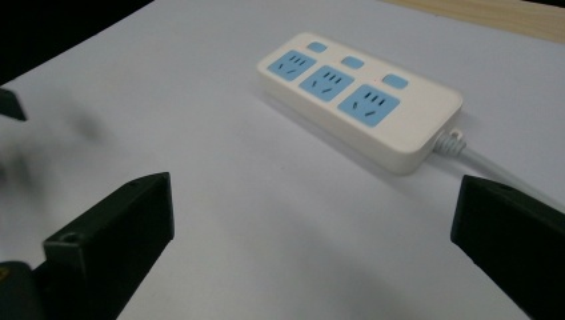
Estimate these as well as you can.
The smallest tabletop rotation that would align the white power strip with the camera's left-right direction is 47°.
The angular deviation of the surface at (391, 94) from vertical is 89°.
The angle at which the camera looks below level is 53°.
